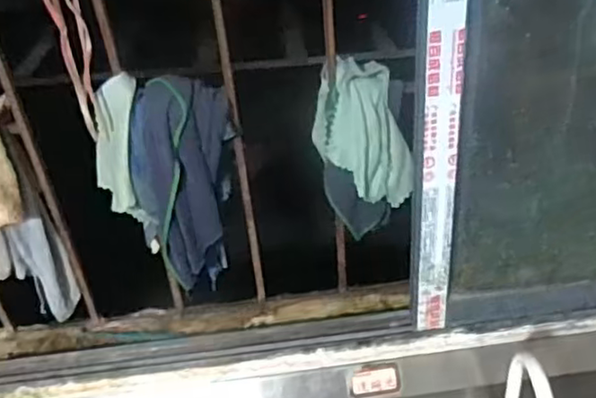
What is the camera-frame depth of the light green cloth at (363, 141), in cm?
85.2
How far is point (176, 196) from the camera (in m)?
0.829
